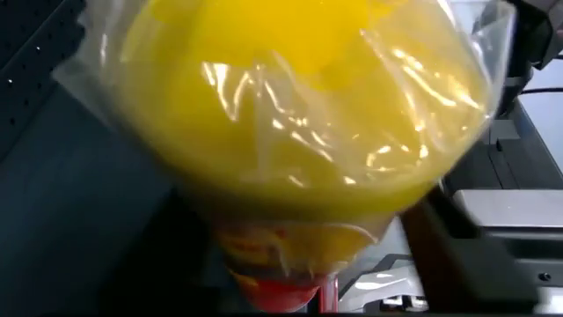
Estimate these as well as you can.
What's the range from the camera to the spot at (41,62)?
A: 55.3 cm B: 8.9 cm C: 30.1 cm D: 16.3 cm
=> C
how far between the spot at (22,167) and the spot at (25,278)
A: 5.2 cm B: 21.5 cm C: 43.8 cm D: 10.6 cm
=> D
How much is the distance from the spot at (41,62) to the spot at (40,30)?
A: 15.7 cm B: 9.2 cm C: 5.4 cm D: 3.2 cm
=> D
